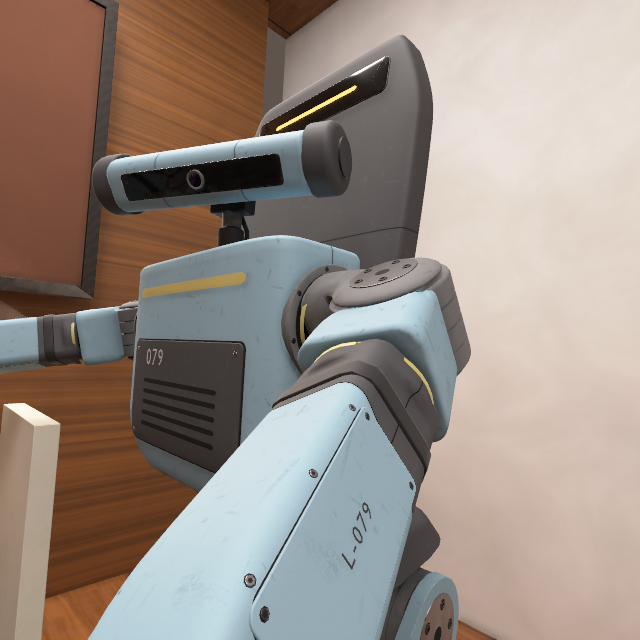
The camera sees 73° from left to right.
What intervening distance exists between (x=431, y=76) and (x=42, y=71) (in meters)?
1.735

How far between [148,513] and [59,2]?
7.606 feet

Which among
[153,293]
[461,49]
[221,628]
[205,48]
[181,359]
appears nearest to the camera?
[221,628]

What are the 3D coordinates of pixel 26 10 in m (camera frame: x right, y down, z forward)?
(-1.168, -1.231, 1.709)

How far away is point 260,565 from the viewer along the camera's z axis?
142 mm

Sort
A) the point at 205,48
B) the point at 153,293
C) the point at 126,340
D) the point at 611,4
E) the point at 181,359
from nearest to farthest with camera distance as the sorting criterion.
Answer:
the point at 181,359, the point at 153,293, the point at 126,340, the point at 611,4, the point at 205,48

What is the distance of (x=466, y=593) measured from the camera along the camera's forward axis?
5.867 feet

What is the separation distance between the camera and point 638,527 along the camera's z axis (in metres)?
1.404

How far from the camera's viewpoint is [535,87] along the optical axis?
5.780 feet

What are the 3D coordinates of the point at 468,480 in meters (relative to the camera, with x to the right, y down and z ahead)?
(0.630, 0.681, 1.823)

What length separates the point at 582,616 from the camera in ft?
4.897

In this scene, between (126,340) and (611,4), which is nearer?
(126,340)

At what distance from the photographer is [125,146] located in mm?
2081

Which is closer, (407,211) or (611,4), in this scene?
(407,211)

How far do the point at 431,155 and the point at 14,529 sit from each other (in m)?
2.079

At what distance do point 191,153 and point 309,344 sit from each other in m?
0.350

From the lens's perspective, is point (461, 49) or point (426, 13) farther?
point (426, 13)

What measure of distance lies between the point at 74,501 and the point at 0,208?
1262 mm

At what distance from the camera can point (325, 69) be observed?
270.5cm

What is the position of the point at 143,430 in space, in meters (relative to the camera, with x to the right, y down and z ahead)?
(-0.254, 0.159, 0.619)

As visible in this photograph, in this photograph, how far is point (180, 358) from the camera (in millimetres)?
553

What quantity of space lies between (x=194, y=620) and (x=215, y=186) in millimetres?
493

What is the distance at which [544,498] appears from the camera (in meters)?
1.609
